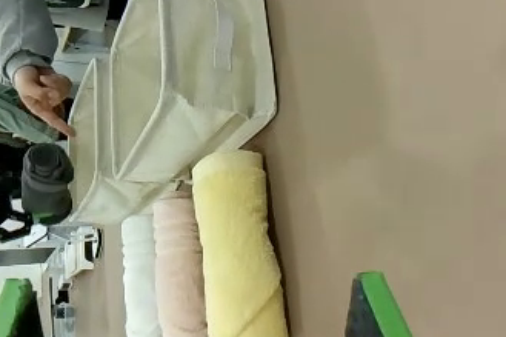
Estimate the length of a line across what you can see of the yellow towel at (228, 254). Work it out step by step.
True size ~ 7.6 cm
Endpoints: (202, 257), (274, 250)
Size in the image = sqrt((274 - 202)**2 + (257 - 250)**2) = 72 px
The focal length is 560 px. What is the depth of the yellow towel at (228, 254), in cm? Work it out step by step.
Distance = focal length * true size / size in the image = 560 * 7.6 / 72 = 59.1 cm
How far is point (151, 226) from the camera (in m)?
0.827
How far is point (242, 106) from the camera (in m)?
0.585
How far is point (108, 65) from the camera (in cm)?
87.0
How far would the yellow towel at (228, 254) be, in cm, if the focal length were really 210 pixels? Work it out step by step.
Distance = focal length * true size / size in the image = 210 * 7.6 / 72 = 22.2 cm
